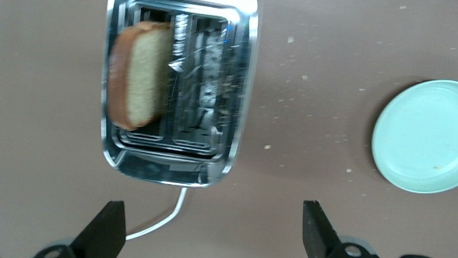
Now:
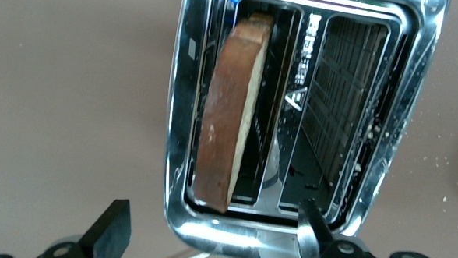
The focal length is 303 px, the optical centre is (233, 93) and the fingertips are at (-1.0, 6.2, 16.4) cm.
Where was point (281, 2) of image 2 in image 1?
[164, 9]
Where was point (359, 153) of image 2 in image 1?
[218, 102]
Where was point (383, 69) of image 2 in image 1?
[226, 47]
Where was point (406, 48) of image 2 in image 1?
[237, 33]
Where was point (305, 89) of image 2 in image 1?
[182, 59]
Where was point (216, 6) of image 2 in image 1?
[127, 12]
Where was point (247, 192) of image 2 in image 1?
[155, 133]
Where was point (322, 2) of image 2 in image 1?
[186, 8]
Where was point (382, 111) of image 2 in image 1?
[228, 72]
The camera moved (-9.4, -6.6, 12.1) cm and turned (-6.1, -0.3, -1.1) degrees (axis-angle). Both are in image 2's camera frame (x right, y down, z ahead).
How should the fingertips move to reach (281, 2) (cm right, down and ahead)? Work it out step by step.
Match in image 1: (164, 9)
Lens distortion: small
With the camera's turn undone = (164, 9) rotated by (6.1, 0.3, 1.1) degrees = (165, -28)
Shift in x = 165 - 281 = -116 px
Pixels from centre = 165 - 233 = -68 px
Depth = (focal length * move right - pixels from centre * move ahead) / shift = (303 * (-9.4) - (-68) * 12.1) / (-116) = (-2848.2 - (-822.8)) / (-116) = -2025.4 / (-116) = 17.5 cm
Right of the camera = (x - centre x) * depth / focal length = (281 - 233) * 17.5 / 303 = 2.8 cm
Down from the camera = (y - centre y) * depth / focal length = (2 - 93) * 17.5 / 303 = -5.3 cm
Offset = (right, down, depth) - fingertips = (2.8, -5.3, 17.5) - (-1.0, 6.2, 16.4) = (3.8, -11.5, 1.1) cm
Between the fingers? no
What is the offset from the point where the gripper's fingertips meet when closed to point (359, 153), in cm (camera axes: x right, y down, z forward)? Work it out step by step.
Match in image 1: (218, 102)
Lens distortion: small
With the camera's turn undone = (218, 102) rotated by (6.1, 0.3, 1.1) degrees = (220, 69)
Shift in x = 220 - 359 = -139 px
Pixels from centre = 220 - 233 = -13 px
Depth = (focal length * move right - pixels from centre * move ahead) / shift = (303 * (-9.4) - (-13) * 12.1) / (-139) = (-2848.2 - (-157.3)) / (-139) = -2690.9 / (-139) = 19.4 cm
Right of the camera = (x - centre x) * depth / focal length = (359 - 233) * 19.4 / 303 = 8.1 cm
Down from the camera = (y - centre y) * depth / focal length = (153 - 93) * 19.4 / 303 = 3.8 cm
Offset = (right, down, depth) - fingertips = (8.1, 3.8, 19.4) - (-1.0, 6.2, 16.4) = (9.1, -2.4, 3.0) cm
Between the fingers? no
